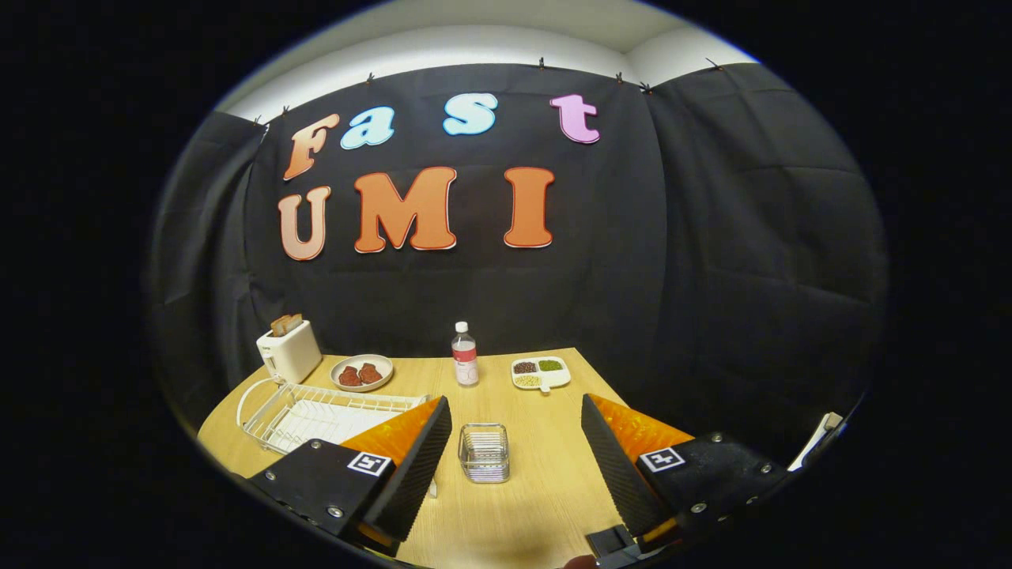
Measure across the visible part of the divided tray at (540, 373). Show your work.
Physical size ≈ 15.8 cm
Opposite edges: (511, 374), (571, 374)
Apparent size = 571 − 511 = 60 px
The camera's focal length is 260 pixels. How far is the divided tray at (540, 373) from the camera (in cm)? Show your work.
Distance from the camera = focal length × physical size ÷ apparent size = 260 × 15.8 ÷ 60 = 68.5 cm
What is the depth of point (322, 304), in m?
0.76
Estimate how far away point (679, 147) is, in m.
0.61
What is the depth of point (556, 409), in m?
0.52
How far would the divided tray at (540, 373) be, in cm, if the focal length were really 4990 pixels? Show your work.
Distance from the camera = focal length × physical size ÷ apparent size = 4990 × 15.8 ÷ 60 = 1314.0 cm
